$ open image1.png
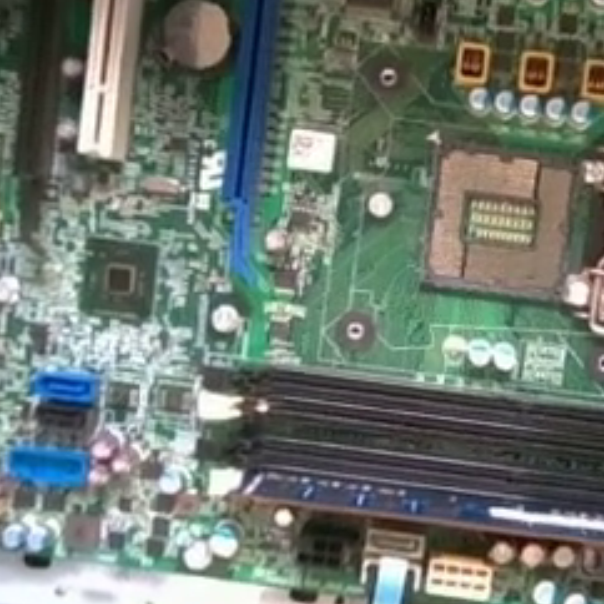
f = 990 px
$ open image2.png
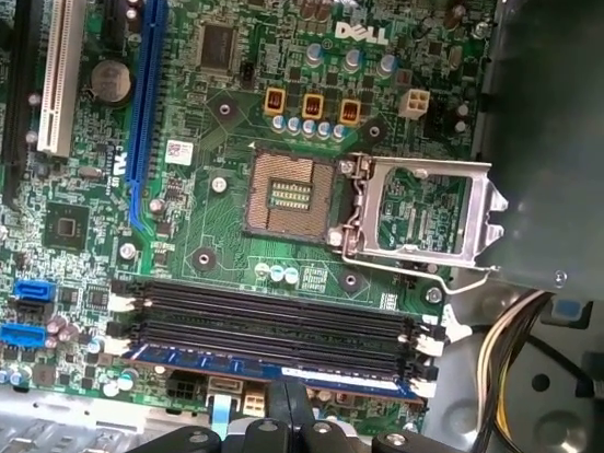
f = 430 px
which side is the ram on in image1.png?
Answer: right
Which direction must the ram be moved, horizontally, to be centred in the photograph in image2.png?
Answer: right
